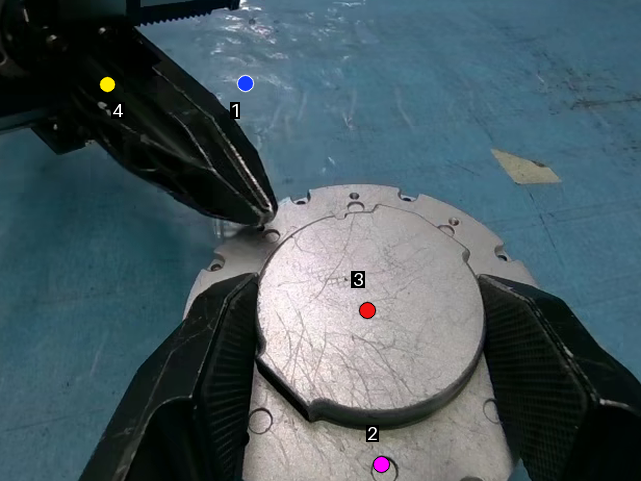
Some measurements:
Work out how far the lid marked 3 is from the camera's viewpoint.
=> approximately 3.7 in
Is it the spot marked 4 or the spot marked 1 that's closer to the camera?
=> the spot marked 4
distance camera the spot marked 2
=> approximately 3.0 in
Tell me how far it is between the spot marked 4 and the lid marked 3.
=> approximately 3.6 in
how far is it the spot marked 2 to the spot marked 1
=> approximately 8.7 in
